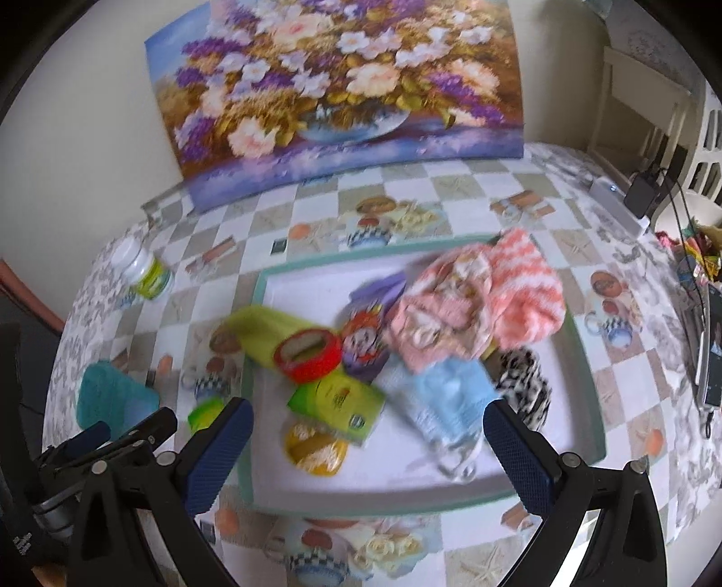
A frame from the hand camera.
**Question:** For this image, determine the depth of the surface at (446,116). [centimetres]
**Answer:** 32.8 centimetres

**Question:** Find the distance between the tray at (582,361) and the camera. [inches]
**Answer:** 7.2 inches

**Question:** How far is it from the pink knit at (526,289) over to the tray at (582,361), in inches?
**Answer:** 3.6 inches

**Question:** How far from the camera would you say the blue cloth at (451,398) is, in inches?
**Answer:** 6.8 inches

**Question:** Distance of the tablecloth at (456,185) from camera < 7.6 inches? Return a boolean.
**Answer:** false

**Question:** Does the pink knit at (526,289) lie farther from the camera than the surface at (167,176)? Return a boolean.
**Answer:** false

